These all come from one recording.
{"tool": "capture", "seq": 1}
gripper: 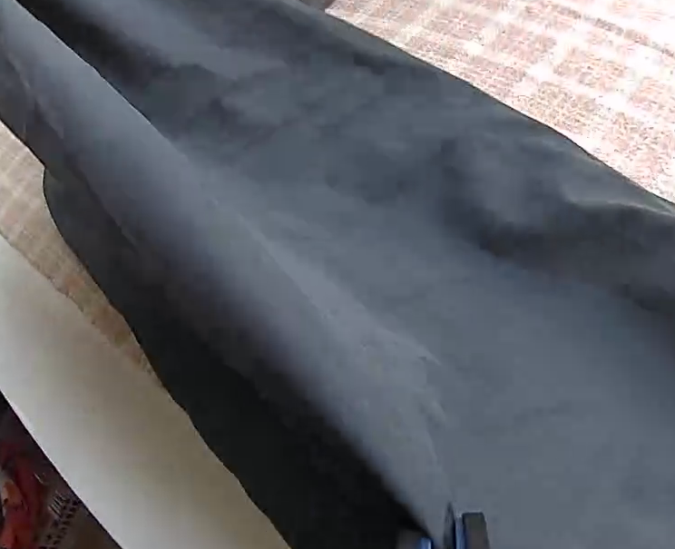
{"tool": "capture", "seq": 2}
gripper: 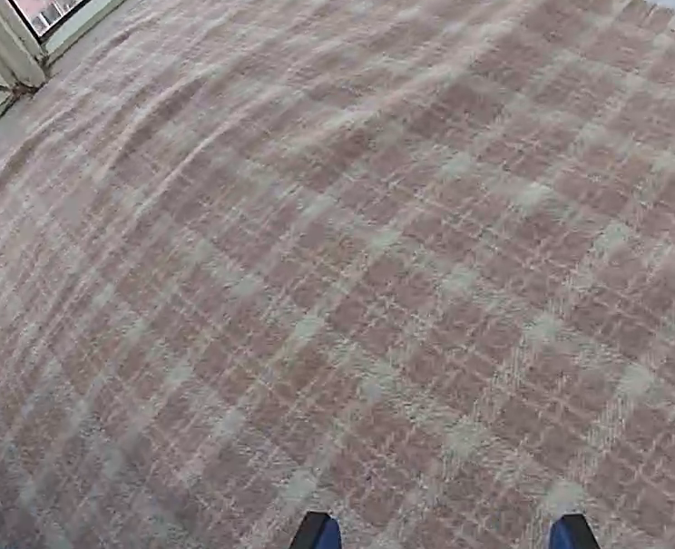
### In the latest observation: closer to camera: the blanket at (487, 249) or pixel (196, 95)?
the blanket at (487, 249)

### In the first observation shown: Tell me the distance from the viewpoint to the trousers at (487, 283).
17.1 centimetres

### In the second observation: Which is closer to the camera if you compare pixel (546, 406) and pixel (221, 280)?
pixel (546, 406)

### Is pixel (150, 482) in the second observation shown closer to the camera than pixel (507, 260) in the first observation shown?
no

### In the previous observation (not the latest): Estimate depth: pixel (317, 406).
11.5 centimetres

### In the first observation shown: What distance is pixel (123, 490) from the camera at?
21.7 centimetres

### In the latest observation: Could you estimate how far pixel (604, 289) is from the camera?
19.2 centimetres

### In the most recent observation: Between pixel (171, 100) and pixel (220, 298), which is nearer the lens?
pixel (220, 298)

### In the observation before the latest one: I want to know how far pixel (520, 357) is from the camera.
15.6 centimetres

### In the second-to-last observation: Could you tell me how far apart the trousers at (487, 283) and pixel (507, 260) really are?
1.0 centimetres

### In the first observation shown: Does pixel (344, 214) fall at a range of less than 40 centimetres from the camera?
yes

